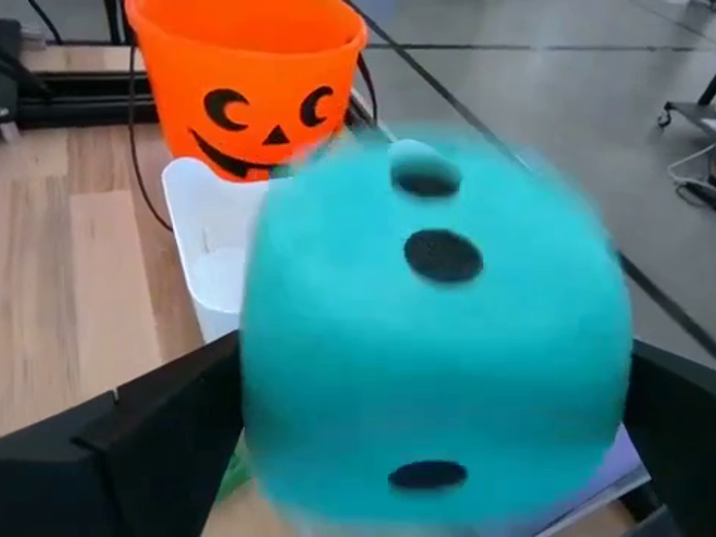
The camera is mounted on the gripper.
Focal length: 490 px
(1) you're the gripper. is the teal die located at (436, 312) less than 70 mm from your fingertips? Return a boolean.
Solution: True
